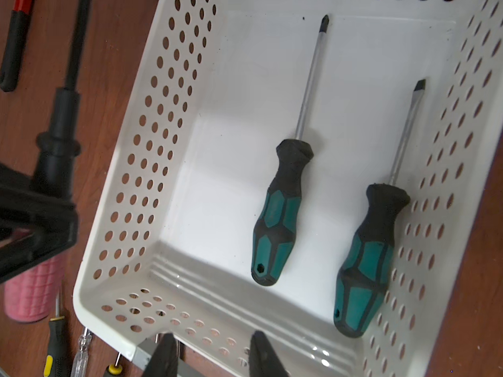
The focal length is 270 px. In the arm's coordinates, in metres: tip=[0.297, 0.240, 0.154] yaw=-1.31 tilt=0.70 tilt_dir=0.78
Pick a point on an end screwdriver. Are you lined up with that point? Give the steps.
End screwdriver: at (274, 226)
Where the gripper would land if lowered vertically: (272, 284)
Offset right in the picture: about 0.005 m
Offset up in the picture: about 0.041 m
Picture right, in the arm's axes = (cos(yaw), sin(yaw)) = (cos(-1.31), sin(-1.31)) = (0.258, -0.966)
Picture up, in the arm's axes = (-sin(yaw), cos(yaw)) = (0.966, 0.258)
Move = offset right * picture right + offset up * picture up = 0.005 * (0.258, -0.966) + 0.041 * (0.966, 0.258) = (0.041, 0.006) m
Goal = tip + move = (0.297, 0.240) + (0.041, 0.006) = (0.338, 0.246) m
Distance to move = sqrt(0.041^2 + 0.006^2) = 0.041 m
Lined up (within 0.02 m)? 0.041 >= 0.02, so no
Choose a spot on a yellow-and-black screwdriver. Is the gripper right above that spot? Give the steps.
Yellow-and-black screwdriver: at (55, 367)
Where the gripper would land if lowered vertically: (272, 284)
Offset right in the picture: about -0.232 m
Offset up in the picture: about -0.095 m
Picture right, in the arm's axes = (cos(yaw), sin(yaw)) = (cos(-1.31), sin(-1.31)) = (0.258, -0.966)
Picture up, in the arm's axes = (-sin(yaw), cos(yaw)) = (0.966, 0.258)
Move = offset right * picture right + offset up * picture up = -0.232 * (0.258, -0.966) + (-0.095) * (0.966, 0.258) = (-0.152, 0.200) m
Goal = tip + move = (0.297, 0.240) + (-0.152, 0.200) = (0.145, 0.440) m
Distance to move = sqrt((-0.152)^2 + 0.200^2) = 0.251 m
Lined up (within 0.02 m)? 0.251 >= 0.02, so no
